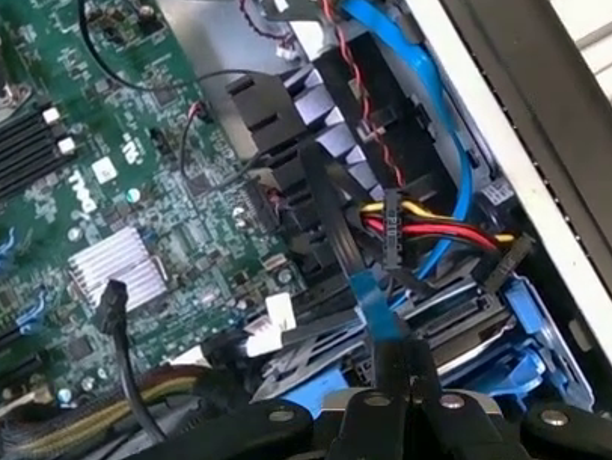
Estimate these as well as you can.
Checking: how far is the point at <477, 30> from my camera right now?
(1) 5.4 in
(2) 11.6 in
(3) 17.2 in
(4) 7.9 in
4
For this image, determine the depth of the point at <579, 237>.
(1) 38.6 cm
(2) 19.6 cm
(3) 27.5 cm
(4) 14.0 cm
2
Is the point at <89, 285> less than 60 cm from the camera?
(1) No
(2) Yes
2
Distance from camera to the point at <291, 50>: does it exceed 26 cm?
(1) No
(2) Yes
2
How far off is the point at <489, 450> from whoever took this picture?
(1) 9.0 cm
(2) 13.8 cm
1
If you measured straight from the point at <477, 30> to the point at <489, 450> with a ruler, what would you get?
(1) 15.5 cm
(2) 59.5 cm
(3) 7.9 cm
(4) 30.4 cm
1
